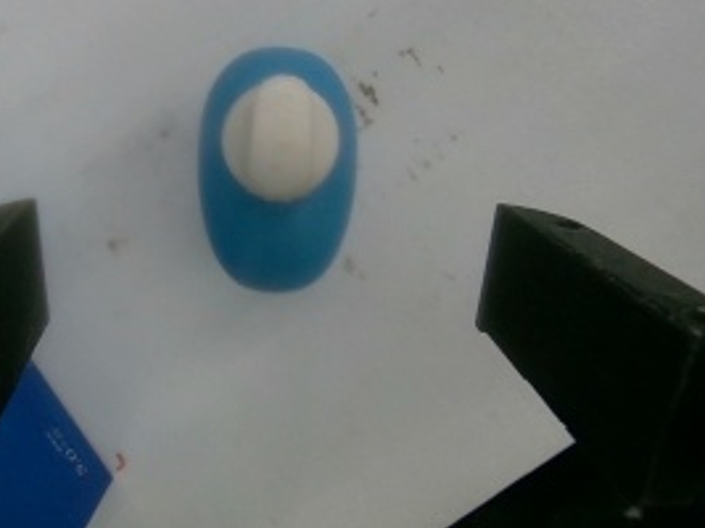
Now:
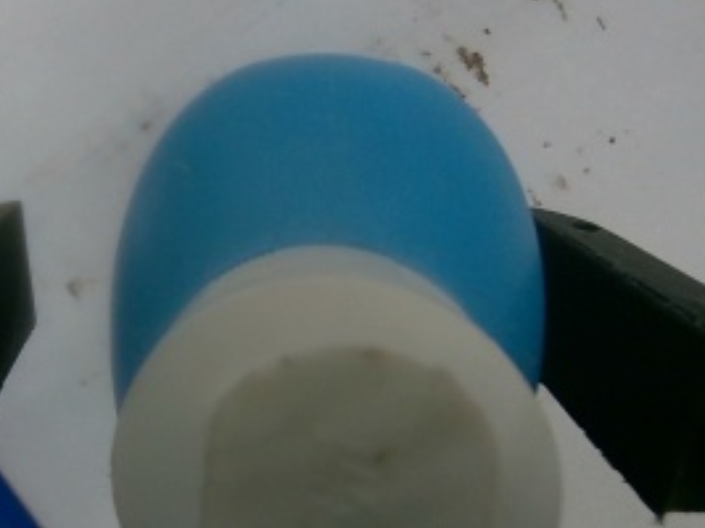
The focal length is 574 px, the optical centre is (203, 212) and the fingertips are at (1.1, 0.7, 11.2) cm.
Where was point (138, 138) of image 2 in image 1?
[159, 141]
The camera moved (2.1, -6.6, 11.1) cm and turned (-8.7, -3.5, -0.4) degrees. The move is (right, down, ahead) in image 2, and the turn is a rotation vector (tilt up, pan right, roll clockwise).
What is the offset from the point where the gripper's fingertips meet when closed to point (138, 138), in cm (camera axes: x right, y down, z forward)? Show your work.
Same point in image 1: (159, 141)
Lens distortion: small
Corrected for the turn = (159, 141) rotated by (8.7, 3.5, 0.4) degrees = (194, 50)
Shift in y = 50 − 138 = -88 px
Pixels from centre = 50 − 212 = -162 px
Depth = (focal length × move down − pixels from centre × move ahead) / shift = (574 × (-6.6) − (-162) × 11.1) / (-88) = (-3788.4 − (-1798.2)) / (-88) = -1990.2 / (-88) = 22.6 cm
Right of the camera = (x − centre x) × depth / focal length = (138 − 203) × 22.6 / 574 = -2.6 cm
Down from the camera = (y − centre y) × depth / focal length = (138 − 212) × 22.6 / 574 = -2.9 cm
Offset = (right, down, depth) − fingertips = (-2.6, -2.9, 22.6) − (1.1, 0.7, 11.2) = (-3.7, -3.6, 11.4) cm
Between the fingers? no
